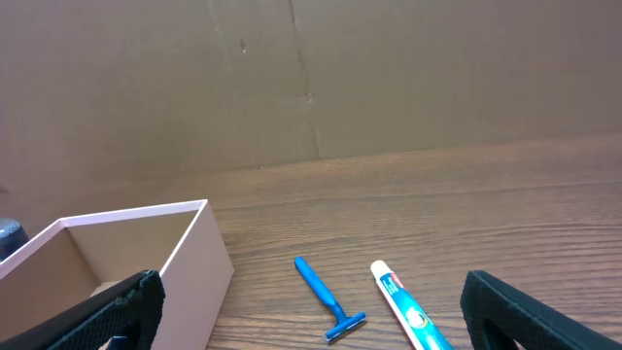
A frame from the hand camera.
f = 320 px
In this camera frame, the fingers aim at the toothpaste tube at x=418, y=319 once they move down.
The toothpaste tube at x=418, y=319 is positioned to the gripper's right.
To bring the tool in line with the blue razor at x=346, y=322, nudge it right.
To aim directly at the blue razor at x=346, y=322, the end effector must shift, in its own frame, down.
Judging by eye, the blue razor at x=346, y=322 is 28.3 centimetres from the camera.
